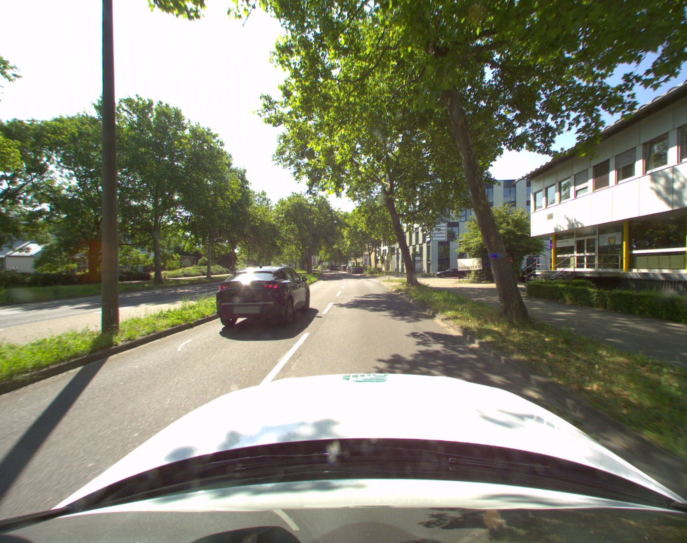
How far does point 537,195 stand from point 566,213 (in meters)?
4.14

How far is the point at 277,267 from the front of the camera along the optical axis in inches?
320

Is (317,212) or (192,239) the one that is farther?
(317,212)

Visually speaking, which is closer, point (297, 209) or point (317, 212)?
point (297, 209)

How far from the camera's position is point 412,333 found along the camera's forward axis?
651 cm

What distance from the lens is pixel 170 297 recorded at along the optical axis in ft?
59.1

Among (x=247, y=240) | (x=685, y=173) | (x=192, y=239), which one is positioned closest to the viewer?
(x=685, y=173)

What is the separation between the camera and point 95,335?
6.62 meters

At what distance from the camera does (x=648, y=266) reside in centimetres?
1317

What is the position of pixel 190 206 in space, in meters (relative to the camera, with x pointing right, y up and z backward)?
(-13.07, 5.51, -25.24)

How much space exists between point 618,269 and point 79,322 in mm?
24492

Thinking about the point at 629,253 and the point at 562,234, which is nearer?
the point at 629,253

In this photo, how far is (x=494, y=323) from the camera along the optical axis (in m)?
6.44

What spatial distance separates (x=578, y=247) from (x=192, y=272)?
180 feet

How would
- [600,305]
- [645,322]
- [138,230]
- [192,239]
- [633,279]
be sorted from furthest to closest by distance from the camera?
[192,239], [138,230], [633,279], [600,305], [645,322]

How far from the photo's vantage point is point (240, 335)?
696 cm

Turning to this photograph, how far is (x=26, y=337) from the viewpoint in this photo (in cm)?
768

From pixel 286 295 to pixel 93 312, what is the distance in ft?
31.9

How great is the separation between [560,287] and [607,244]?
295 inches

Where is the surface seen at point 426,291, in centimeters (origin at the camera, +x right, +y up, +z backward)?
(489, -115, -1625)

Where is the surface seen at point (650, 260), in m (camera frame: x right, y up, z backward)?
(15.38, 0.54, -13.15)

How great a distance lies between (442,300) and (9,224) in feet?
93.8

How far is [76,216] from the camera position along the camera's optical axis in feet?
82.6
